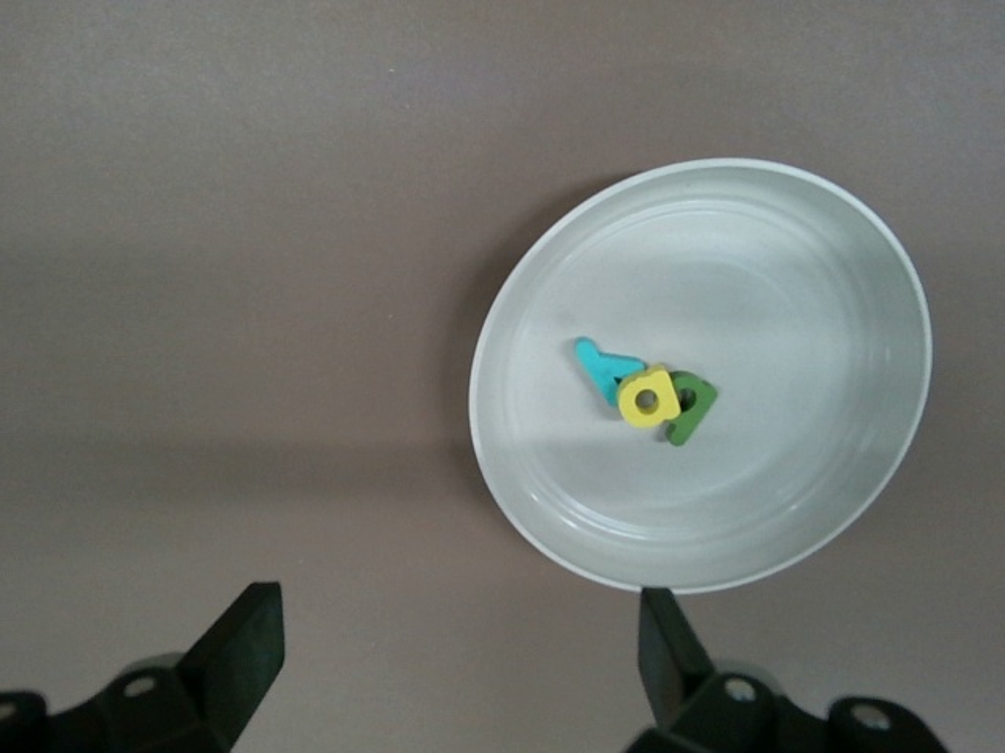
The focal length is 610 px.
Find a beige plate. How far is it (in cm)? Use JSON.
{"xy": [756, 253], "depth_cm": 25.7}
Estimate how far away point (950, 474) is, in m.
0.30
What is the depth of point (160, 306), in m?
0.26
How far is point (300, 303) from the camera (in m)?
0.26
